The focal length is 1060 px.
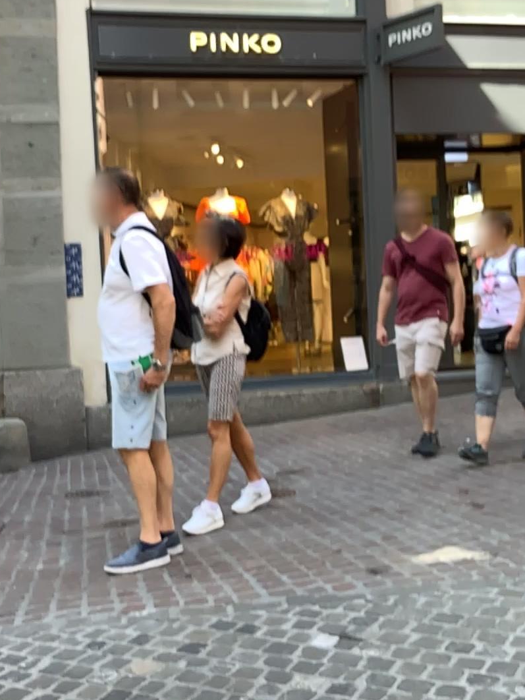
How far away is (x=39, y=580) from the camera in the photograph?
14.6ft

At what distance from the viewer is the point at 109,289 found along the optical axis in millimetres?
4743

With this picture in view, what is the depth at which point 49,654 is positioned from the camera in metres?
3.62

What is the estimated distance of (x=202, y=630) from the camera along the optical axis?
12.2 feet

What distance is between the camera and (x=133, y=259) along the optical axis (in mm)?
4689

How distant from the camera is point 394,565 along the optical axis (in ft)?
14.1
